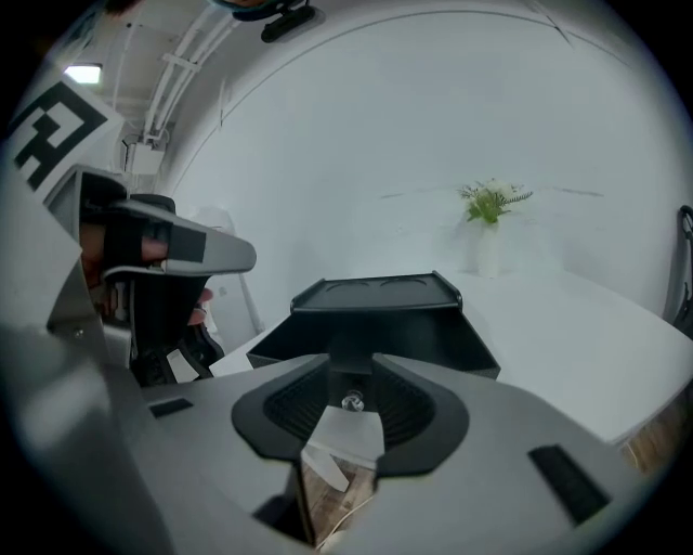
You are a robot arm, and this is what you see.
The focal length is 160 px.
In terms of distance from the camera, by what margin does the spot at [224, 370] exceed the spot at [242, 245], in centimeters?
Answer: 9.6 centimeters
I want to know how far the spot at [326, 300] is from the camera. Report lengths in centimeters.
Answer: 25.1 centimeters
How far off is the spot at [282, 298] from whoever took this picture, in centimeters?
Answer: 93.9 centimeters
Looking at this photo, is the spot at [213, 203] or the spot at [213, 270] farther from where the picture was taken?
Answer: The spot at [213, 203]
Measure the spot at [326, 300] to the spot at [224, 370], straight line. Report lengths in centimeters.
Answer: 19.6 centimeters
Work out how far the spot at [260, 181] is from the camera's viewpoint. Report lengths in centimeters.
Answer: 79.8 centimeters
The spot at [282, 298] from the spot at [213, 270], distance, in centimeters?
Answer: 93.6 centimeters
